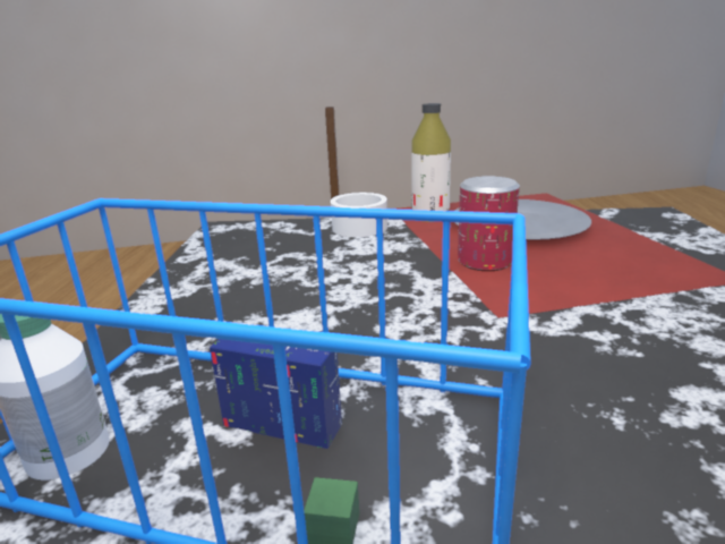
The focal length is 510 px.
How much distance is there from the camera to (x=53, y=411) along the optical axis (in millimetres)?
348

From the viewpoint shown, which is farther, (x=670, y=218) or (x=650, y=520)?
(x=670, y=218)

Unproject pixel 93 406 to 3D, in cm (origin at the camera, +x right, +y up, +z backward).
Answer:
(-19.7, -9.8, -37.6)

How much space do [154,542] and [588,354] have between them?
0.389 metres

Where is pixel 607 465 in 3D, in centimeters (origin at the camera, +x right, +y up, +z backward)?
(16.9, -13.3, -35.5)

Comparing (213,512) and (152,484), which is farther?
(152,484)

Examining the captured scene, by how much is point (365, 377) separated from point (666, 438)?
235 millimetres

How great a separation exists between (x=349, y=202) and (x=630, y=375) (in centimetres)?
54.1

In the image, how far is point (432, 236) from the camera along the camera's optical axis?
2.642 ft

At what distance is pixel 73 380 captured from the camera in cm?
35.4

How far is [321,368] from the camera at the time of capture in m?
0.353

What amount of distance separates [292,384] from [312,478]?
0.065m

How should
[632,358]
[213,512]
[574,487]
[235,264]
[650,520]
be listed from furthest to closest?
[235,264]
[632,358]
[574,487]
[650,520]
[213,512]

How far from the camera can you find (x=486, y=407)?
417 millimetres

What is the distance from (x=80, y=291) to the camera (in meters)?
0.442

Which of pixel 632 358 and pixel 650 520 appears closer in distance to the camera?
pixel 650 520

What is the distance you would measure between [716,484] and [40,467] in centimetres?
45.7

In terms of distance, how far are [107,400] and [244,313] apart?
0.319 meters

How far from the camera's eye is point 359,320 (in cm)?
56.3

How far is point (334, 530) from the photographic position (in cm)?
29.7

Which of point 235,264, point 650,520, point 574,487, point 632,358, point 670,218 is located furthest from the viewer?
point 670,218

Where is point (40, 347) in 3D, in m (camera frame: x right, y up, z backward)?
(-0.214, -0.050, -0.341)

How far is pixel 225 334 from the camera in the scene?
0.753 ft
